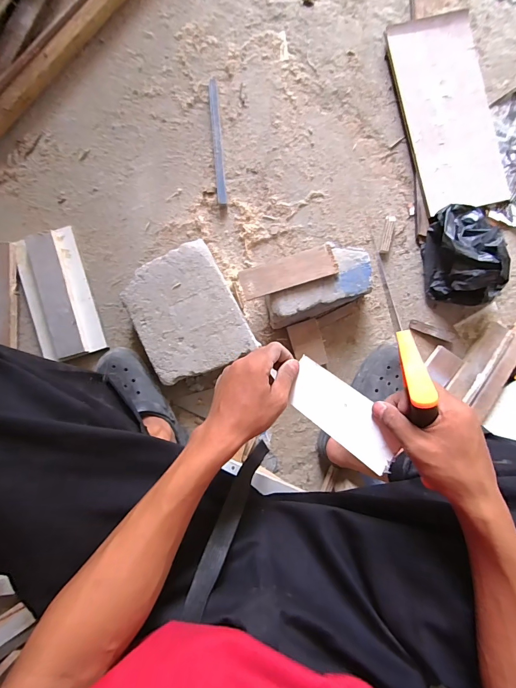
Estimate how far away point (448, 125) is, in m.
0.695
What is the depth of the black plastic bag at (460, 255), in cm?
67.3
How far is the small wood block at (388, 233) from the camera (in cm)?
71.5
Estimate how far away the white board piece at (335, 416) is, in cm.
38.7
